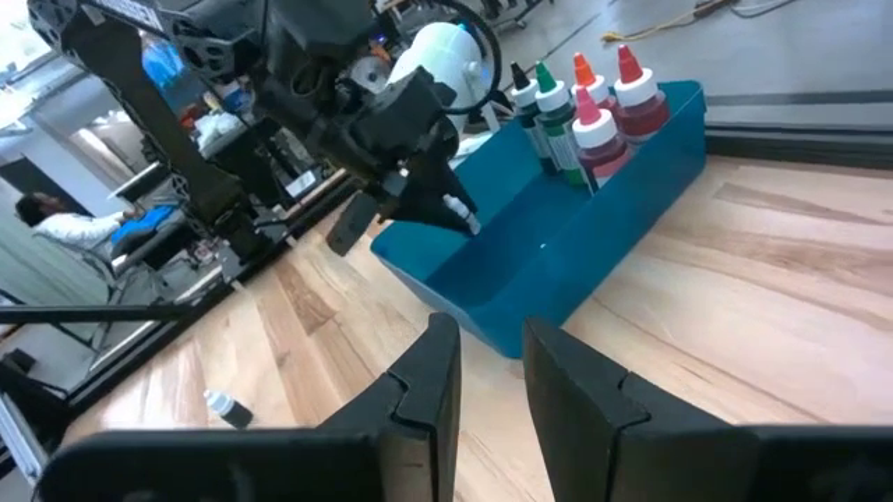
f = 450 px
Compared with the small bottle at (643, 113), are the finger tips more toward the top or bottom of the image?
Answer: The finger tips are nearer the bottom of the image than the small bottle at (643, 113).
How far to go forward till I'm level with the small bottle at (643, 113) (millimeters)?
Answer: 244 millimeters in the pointing direction.
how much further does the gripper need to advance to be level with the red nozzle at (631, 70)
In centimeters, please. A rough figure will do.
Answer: It's 25 centimeters.
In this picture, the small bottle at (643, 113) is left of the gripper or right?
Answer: right
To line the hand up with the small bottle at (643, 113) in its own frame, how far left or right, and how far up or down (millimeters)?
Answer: Move 130 millimeters right and 37 millimeters up.
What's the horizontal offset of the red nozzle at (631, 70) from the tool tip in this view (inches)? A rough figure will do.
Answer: Around 5 inches right.
